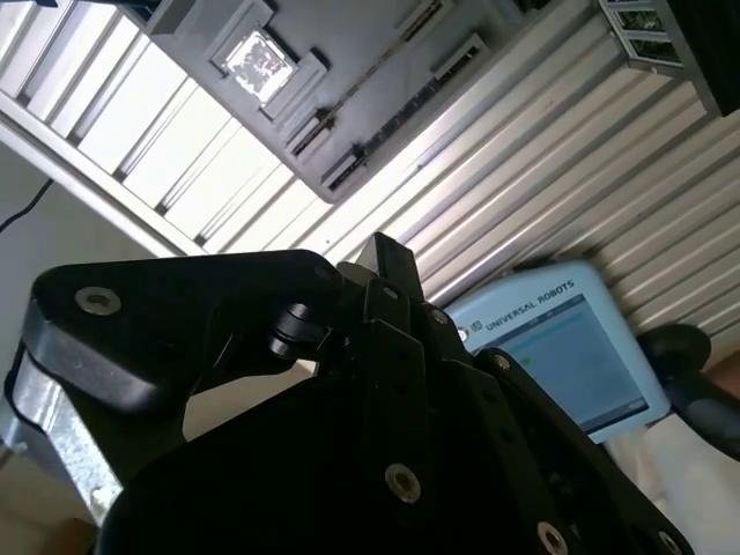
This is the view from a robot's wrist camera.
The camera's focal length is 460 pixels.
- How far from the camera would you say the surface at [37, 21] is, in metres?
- 0.309 metres
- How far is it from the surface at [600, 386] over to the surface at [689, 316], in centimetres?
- 10.6 centimetres
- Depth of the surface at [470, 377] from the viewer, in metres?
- 0.094 metres
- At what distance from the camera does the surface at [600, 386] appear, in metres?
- 0.427 metres
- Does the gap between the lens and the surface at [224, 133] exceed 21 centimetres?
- yes
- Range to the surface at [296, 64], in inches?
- 12.0 inches
